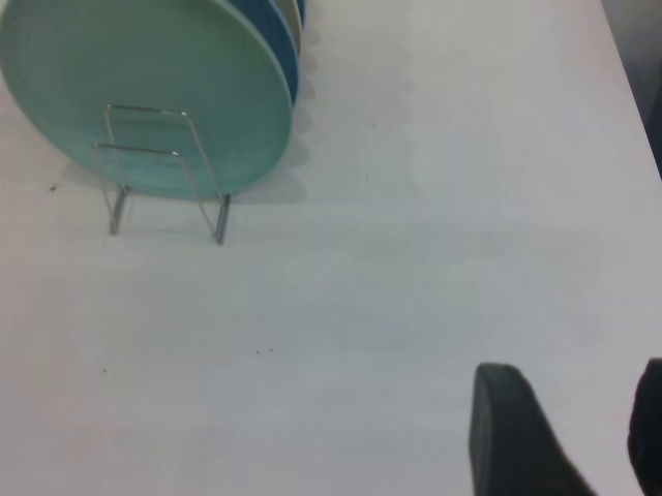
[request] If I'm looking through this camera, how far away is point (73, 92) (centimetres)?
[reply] ~44.6 cm
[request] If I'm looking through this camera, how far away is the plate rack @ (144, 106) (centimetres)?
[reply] ~44.6 cm
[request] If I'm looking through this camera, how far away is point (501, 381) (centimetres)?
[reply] ~11.5 cm
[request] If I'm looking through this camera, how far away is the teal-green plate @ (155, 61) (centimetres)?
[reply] ~41.3 cm
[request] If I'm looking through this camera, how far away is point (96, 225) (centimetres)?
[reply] ~50.4 cm
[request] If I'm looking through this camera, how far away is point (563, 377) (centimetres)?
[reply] ~44.1 cm
